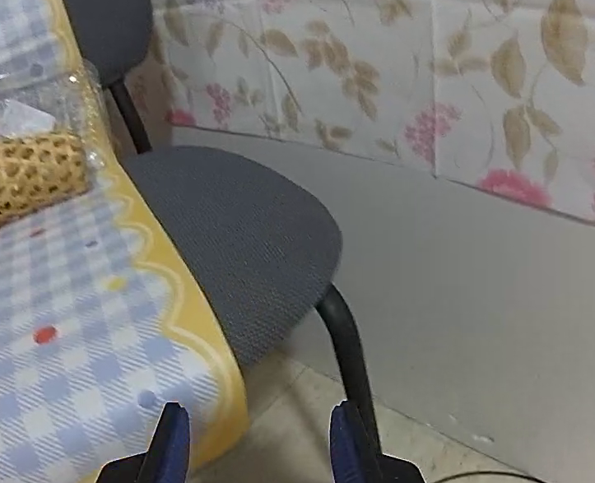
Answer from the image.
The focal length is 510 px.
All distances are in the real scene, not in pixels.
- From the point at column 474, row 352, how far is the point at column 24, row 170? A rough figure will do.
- The distance from the point at column 474, row 352 to the point at column 24, row 170 is 540 millimeters.
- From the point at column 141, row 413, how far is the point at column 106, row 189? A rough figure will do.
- The distance from the point at column 141, row 413 to the point at column 106, row 189 is 278 millimeters.
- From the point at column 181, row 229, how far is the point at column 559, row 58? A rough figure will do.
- The distance from the point at column 181, row 229 to the point at column 559, row 58 is 342 millimeters.
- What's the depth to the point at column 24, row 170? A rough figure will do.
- Along the camera's viewing axis, the point at column 24, row 170 is 411 millimeters out.
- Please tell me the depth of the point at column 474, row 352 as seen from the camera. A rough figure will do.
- The distance from the camera to the point at column 474, row 352 is 593 millimeters.
